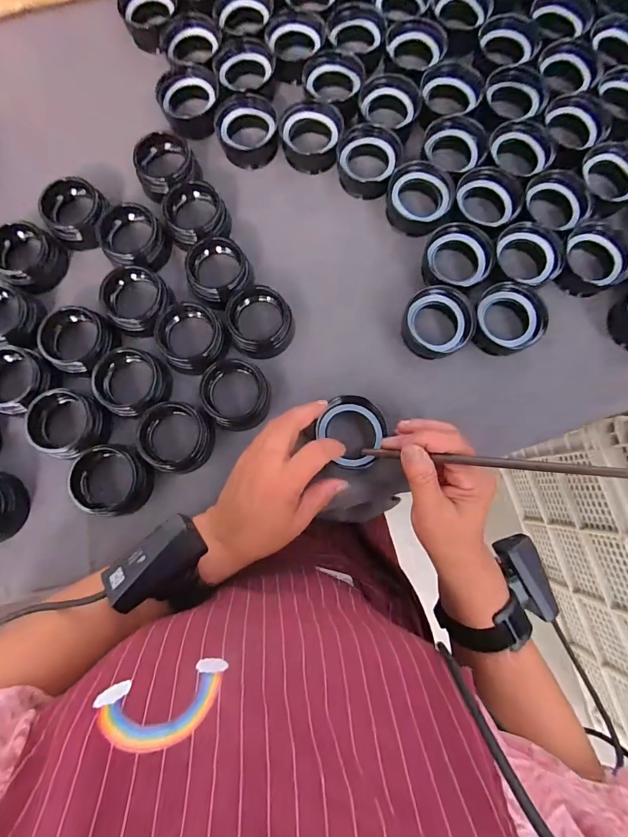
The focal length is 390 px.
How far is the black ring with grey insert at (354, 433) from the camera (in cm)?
35.9
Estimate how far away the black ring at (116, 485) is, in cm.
36.2
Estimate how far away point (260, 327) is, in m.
0.384
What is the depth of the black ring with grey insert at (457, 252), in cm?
41.3
